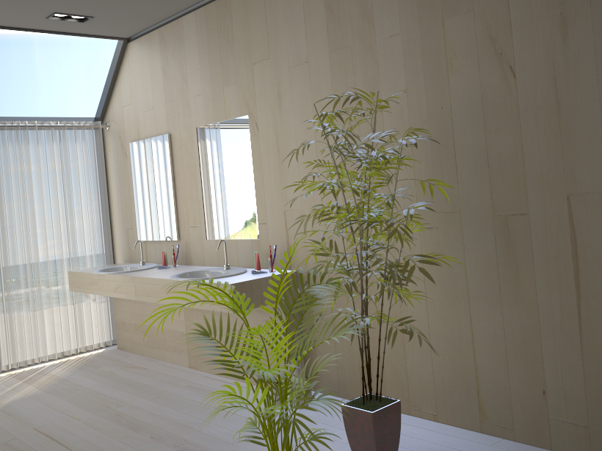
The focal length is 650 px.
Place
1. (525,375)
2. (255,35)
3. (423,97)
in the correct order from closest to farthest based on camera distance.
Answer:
(525,375) < (423,97) < (255,35)

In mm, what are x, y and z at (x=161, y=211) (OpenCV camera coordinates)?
(-1158, -117, 5392)

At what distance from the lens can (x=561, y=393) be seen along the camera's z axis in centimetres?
300

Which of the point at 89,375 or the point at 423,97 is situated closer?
the point at 423,97

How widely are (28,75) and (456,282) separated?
1411cm

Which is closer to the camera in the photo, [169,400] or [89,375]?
[169,400]

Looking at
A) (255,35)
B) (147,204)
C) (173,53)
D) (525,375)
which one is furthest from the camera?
(147,204)

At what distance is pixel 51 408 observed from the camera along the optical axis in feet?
14.3

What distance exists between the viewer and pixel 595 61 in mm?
2708

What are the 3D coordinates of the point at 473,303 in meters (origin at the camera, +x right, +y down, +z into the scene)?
(0.86, 0.39, 3.29)

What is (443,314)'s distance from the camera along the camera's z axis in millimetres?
3430

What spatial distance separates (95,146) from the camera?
235 inches

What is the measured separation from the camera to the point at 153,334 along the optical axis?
215 inches

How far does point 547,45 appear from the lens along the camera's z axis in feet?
9.34

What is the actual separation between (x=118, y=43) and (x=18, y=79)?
1060 centimetres

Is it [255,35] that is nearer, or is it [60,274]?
[255,35]

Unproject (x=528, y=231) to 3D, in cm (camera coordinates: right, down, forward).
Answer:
(105, 3, 302)

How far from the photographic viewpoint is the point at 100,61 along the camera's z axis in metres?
15.5

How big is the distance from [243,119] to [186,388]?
190 cm

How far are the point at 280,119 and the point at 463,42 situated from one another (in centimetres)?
142

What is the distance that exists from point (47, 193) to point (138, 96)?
1163 millimetres

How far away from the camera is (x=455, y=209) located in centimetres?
330

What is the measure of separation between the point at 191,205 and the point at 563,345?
3.02 metres
